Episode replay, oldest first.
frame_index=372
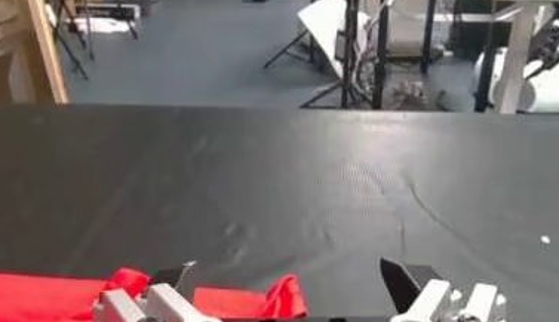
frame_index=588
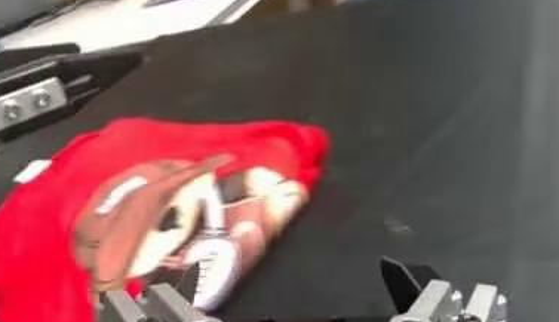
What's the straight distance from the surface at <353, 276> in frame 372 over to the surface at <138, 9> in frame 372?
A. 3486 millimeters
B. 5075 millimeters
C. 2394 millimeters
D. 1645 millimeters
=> B.
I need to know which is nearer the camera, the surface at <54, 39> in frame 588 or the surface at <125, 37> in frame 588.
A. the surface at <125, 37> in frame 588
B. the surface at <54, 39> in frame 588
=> A.
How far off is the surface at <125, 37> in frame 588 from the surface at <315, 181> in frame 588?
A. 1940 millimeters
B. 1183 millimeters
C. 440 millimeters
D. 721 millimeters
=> D.
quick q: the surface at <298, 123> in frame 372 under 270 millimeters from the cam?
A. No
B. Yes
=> A.
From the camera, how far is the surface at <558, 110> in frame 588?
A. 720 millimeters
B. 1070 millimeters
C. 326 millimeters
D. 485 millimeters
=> C.
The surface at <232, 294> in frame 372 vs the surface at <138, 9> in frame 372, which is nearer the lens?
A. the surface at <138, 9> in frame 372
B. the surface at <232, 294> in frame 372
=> B.
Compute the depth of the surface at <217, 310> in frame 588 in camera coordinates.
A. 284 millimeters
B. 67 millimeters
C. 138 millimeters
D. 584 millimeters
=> A.
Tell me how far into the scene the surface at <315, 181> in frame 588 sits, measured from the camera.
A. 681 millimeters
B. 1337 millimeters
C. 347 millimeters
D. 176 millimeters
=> C.
